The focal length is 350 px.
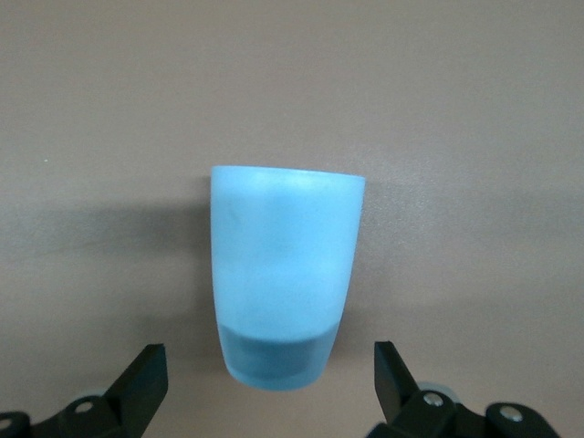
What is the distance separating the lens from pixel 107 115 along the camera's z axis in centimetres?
21.7

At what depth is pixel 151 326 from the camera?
0.708ft

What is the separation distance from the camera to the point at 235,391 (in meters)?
0.22

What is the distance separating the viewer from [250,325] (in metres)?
0.16

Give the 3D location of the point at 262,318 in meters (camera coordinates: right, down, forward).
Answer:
(-0.014, 0.043, 0.156)

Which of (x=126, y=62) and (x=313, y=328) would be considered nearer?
(x=313, y=328)

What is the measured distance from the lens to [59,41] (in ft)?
0.71

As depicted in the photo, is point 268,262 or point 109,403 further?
point 268,262

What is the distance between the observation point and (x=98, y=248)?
0.21 meters

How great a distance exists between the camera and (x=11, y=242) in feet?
0.70

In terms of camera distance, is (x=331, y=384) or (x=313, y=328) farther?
(x=331, y=384)

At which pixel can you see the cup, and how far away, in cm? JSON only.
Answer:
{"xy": [284, 274], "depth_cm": 15.1}

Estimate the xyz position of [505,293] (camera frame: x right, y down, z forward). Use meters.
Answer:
(0.134, 0.046, 0.221)

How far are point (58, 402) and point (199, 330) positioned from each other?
9.7 cm

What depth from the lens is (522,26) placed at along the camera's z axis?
222 mm

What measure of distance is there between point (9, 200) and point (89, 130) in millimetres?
64

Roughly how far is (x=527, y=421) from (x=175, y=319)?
18.3 centimetres

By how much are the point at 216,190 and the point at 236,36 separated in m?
0.12
